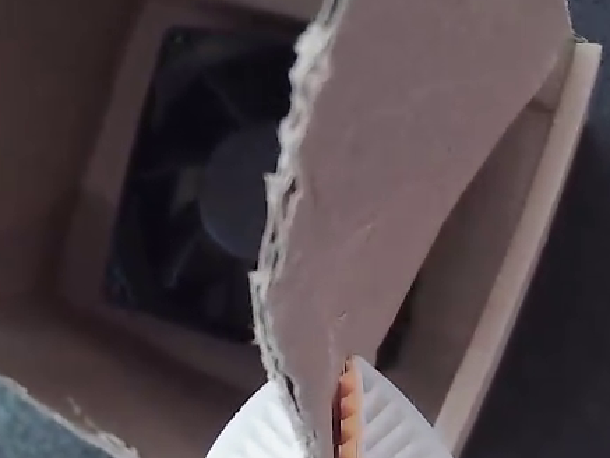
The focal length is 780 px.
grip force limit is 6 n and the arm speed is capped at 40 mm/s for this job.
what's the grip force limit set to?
6 n
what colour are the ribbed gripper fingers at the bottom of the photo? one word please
white
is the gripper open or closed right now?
it looks closed, with its fingers together around the cardboard flap.
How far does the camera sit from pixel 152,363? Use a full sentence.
Relative to the camera, pixel 152,363 sits at a depth of 256 mm.
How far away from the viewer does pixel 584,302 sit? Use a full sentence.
Along the camera's viewing axis, pixel 584,302 is 229 mm out.
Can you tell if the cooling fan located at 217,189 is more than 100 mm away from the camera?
Yes.
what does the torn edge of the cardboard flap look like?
it's rough and ragged, with pale frayed layers showing.
